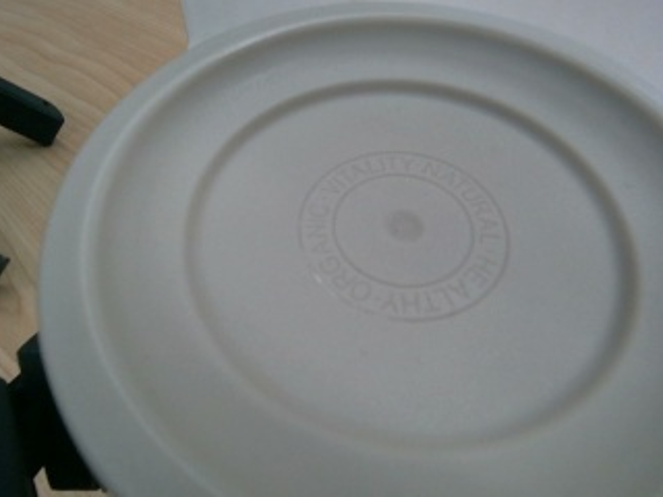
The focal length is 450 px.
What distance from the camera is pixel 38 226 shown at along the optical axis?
215 mm

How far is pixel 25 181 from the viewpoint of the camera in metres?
0.23

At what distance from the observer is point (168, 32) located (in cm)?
32.8

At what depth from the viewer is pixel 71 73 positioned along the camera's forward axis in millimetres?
297

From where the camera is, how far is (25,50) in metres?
0.32

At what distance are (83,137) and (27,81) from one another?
8.2 centimetres

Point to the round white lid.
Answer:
[409,257]

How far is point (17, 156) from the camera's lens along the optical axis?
9.70 inches

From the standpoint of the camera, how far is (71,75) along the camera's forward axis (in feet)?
0.97

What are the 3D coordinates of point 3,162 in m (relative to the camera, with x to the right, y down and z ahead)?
(-0.180, -0.047, 0.244)

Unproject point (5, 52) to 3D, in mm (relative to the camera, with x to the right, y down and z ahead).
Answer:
(-232, -139, 316)

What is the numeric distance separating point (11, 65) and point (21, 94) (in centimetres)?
10.9

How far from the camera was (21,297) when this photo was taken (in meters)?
0.19
